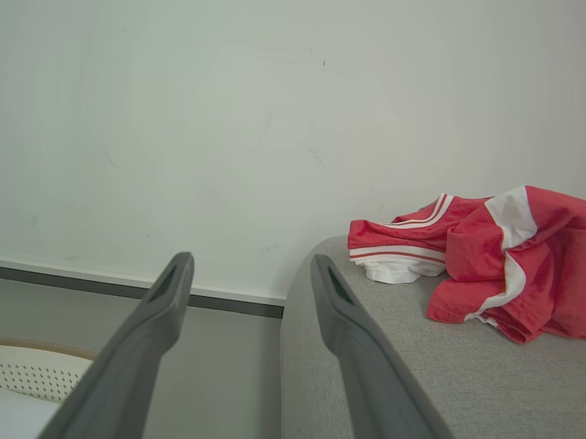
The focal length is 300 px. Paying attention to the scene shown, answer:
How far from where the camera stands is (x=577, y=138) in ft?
1.997

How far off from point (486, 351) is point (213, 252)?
0.544 meters

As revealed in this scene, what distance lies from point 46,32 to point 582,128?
38.96 inches

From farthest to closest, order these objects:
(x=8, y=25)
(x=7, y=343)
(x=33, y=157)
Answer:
(x=33, y=157)
(x=8, y=25)
(x=7, y=343)

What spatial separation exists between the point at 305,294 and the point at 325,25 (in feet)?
1.436

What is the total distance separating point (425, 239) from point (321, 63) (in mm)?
353

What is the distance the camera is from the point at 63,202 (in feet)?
2.030

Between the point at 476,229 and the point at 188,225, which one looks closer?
the point at 476,229

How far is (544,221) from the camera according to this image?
29.0 cm

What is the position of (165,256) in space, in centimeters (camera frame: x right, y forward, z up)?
(-30.7, 68.6, -8.7)

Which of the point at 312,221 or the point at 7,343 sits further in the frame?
the point at 312,221

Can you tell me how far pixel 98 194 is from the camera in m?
0.617

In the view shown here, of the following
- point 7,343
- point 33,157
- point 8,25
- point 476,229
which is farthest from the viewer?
point 33,157

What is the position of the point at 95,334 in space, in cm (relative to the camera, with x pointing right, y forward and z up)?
(-44.5, 60.6, -25.8)

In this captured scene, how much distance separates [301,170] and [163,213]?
315 millimetres

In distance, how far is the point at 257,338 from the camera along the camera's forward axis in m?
0.698

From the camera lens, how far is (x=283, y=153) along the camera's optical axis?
60.3cm

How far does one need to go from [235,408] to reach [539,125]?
30.36 inches

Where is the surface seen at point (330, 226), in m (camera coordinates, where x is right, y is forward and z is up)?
(0.080, 0.674, -0.016)

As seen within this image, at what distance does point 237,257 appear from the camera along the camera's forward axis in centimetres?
69.7

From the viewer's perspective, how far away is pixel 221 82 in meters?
0.546

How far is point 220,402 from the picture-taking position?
0.534 m
